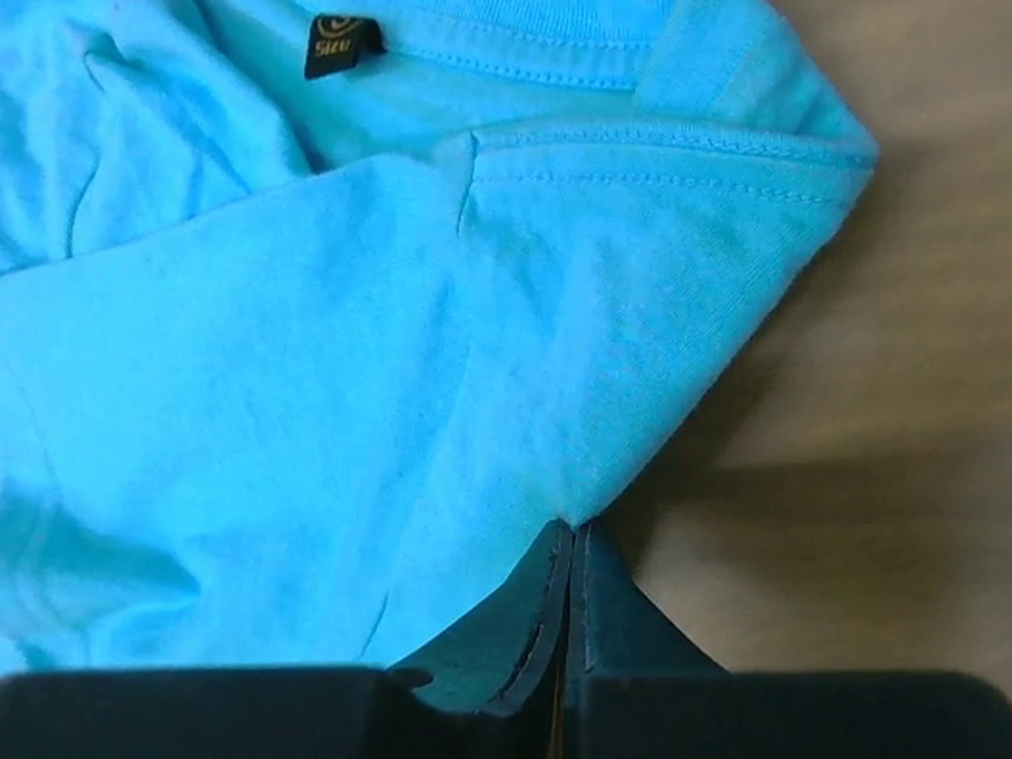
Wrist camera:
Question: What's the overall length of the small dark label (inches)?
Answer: About 0.7 in.

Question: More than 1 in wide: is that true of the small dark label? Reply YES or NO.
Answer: NO.

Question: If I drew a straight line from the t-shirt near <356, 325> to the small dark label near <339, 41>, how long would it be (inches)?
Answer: About 2.5 in.

